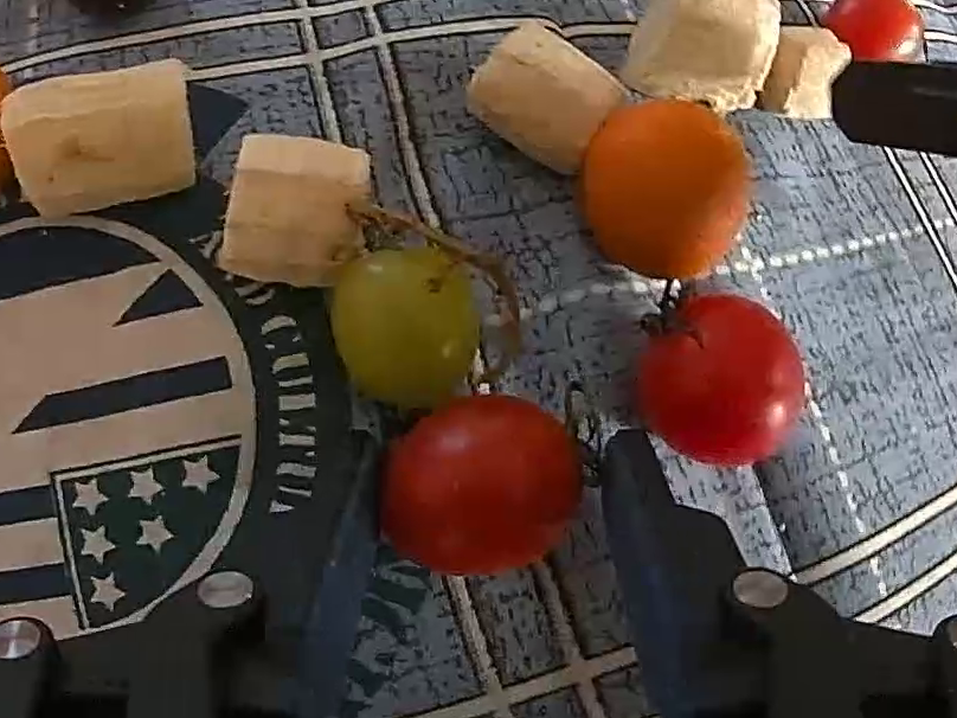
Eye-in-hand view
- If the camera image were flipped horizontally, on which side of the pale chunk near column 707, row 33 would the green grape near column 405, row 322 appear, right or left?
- right
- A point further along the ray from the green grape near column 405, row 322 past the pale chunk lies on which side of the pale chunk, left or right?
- right
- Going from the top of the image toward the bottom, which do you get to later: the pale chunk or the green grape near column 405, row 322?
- the green grape
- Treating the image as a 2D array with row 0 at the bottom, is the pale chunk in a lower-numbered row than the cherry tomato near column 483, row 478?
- no
